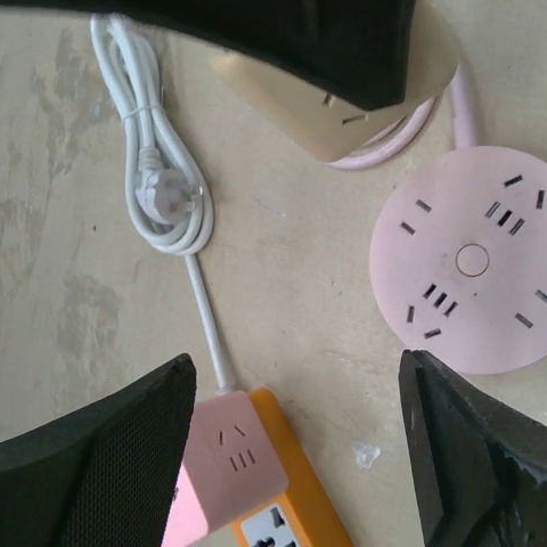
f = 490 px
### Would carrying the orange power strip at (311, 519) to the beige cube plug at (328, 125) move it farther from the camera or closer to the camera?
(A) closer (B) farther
A

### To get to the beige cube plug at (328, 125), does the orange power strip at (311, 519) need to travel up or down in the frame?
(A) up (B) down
A

